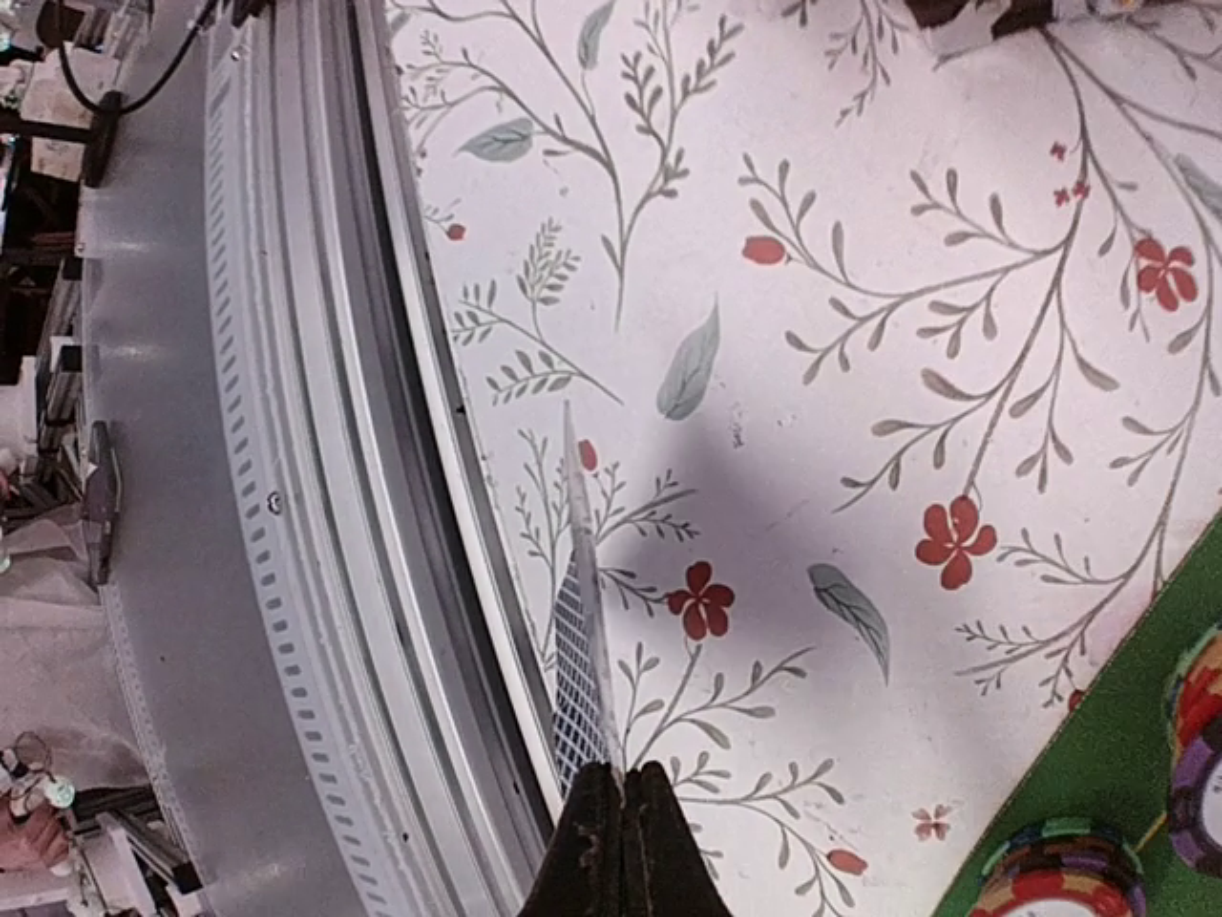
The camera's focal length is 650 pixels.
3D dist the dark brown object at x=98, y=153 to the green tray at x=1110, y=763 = 857 millimetres
